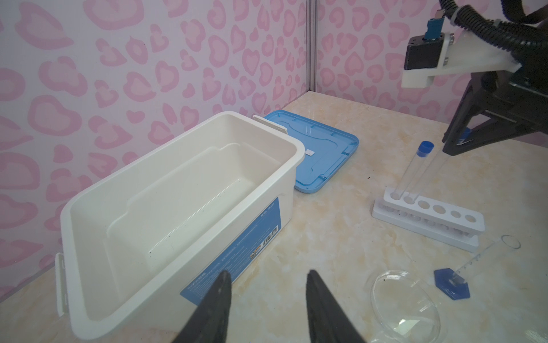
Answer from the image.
1. Given the white bin seen at (149,225) and the racked tube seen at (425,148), which one is farther from the end-effector's fingertips? Format: JSON
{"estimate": "white bin"}
2. Is the blue label within the 11 cm mark from the gripper's fingertips when measured in a straight line? Format: JSON
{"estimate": false}
